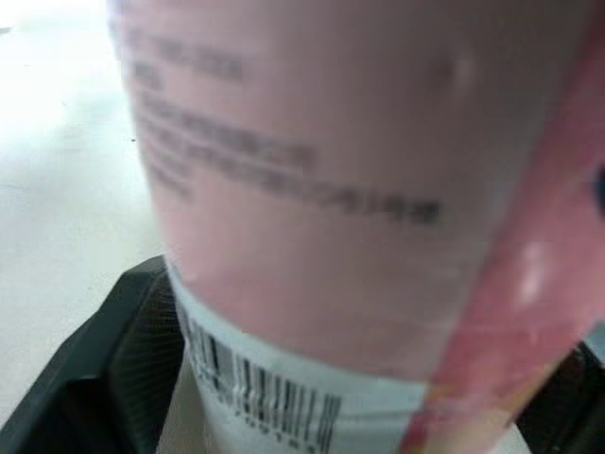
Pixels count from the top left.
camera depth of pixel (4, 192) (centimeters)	13.2
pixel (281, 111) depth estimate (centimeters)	6.2
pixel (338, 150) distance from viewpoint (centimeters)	6.1
